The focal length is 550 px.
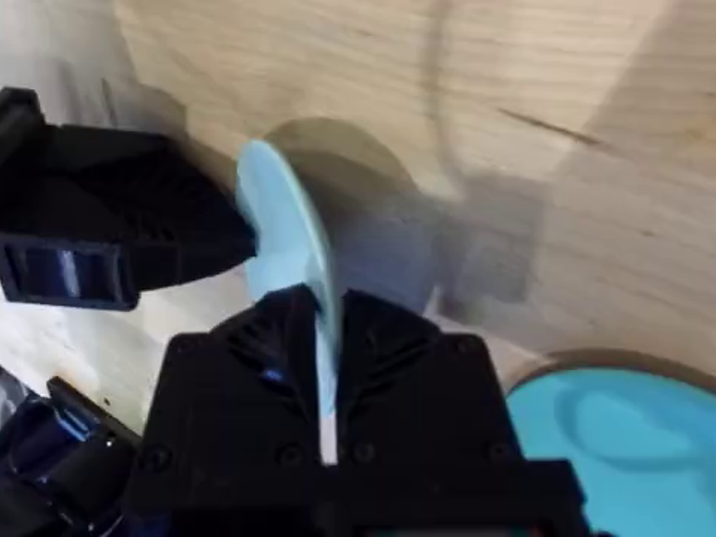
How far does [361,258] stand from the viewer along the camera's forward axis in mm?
242

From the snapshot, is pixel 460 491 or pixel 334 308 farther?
pixel 334 308

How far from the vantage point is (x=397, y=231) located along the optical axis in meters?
0.23

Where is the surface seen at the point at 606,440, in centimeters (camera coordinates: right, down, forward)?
(9.5, 6.6, 21.7)

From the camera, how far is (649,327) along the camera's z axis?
19.1 cm

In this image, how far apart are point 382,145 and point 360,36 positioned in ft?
0.13

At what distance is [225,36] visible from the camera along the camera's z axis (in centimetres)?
22.1

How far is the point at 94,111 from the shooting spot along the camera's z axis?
11.39 inches

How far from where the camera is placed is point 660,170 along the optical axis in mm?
166

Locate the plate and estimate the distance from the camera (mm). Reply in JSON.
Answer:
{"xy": [291, 245], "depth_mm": 217}

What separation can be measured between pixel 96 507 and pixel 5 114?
36.3 cm

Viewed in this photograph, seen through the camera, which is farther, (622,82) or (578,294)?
(578,294)

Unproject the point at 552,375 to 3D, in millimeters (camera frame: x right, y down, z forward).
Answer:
(73, 40, 212)

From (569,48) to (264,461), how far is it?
140 millimetres

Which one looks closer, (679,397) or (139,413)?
(679,397)

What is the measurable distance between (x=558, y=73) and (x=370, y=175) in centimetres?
7.8

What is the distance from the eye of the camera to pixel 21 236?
199mm

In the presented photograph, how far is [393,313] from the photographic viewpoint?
16.6 cm
